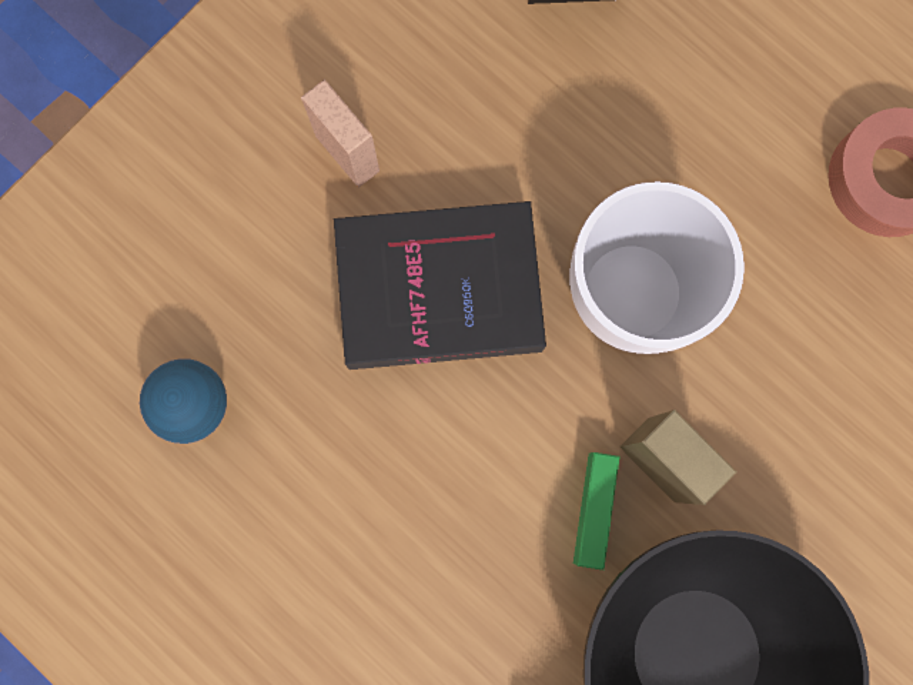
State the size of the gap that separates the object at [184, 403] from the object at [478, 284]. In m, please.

0.058

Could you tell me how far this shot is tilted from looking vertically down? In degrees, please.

8

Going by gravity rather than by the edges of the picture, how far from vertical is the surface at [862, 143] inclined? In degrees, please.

90

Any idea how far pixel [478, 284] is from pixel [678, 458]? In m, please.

0.123

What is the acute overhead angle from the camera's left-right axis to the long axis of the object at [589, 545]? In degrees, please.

81

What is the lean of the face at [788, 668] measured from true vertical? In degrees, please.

43

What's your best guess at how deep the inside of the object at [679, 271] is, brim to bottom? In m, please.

0.064

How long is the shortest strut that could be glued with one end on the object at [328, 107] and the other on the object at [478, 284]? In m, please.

0.021

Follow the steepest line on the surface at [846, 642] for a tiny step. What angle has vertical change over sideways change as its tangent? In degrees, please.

81

